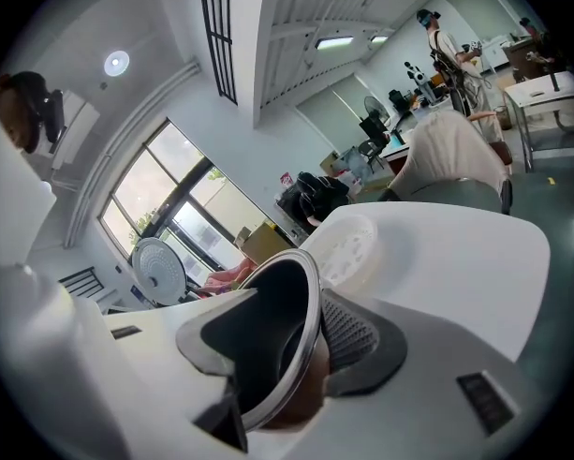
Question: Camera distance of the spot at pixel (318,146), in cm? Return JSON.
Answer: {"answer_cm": 304.9}

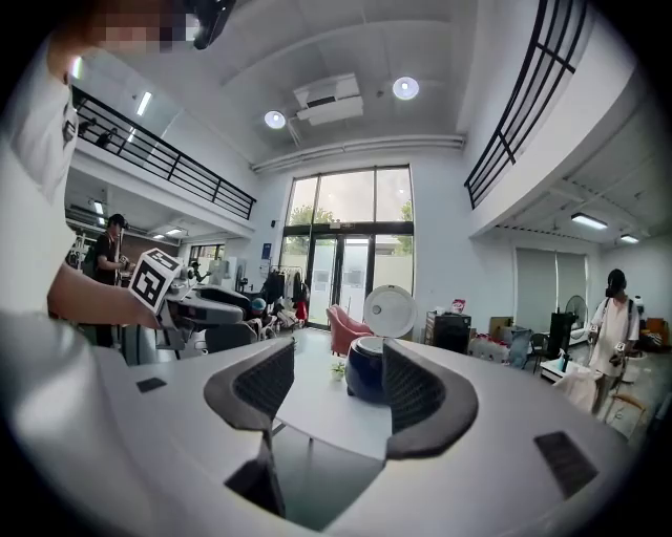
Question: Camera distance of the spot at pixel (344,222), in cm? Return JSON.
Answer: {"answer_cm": 372.6}

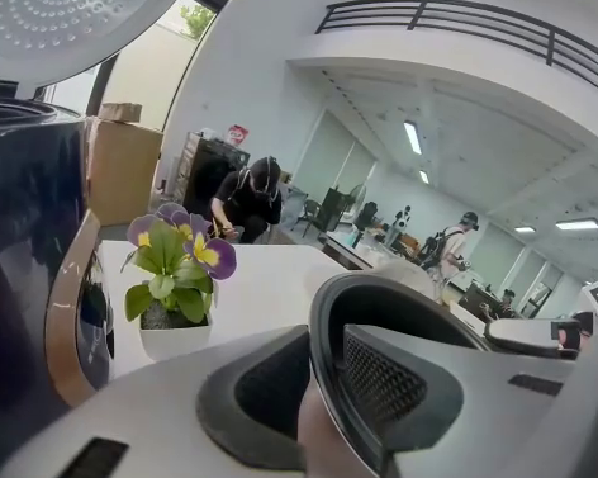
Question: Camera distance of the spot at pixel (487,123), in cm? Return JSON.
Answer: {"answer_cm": 151.8}

